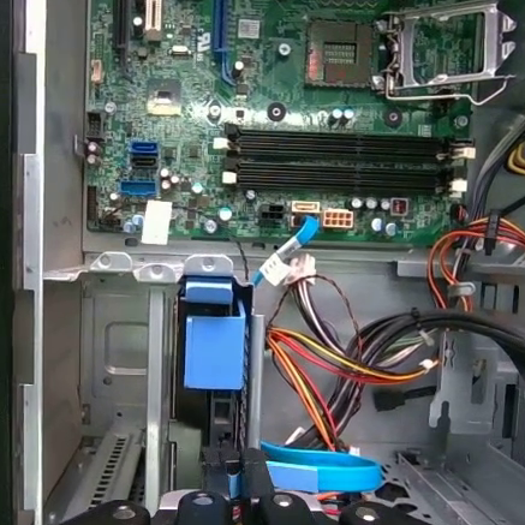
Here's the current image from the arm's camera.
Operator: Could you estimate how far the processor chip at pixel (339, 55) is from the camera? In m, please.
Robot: roughly 0.298 meters
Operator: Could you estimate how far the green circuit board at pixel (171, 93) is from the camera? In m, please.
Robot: roughly 0.299 meters
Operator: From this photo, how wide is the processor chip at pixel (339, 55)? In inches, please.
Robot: roughly 1.6 inches
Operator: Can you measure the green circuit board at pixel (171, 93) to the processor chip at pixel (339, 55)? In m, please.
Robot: roughly 0.109 meters
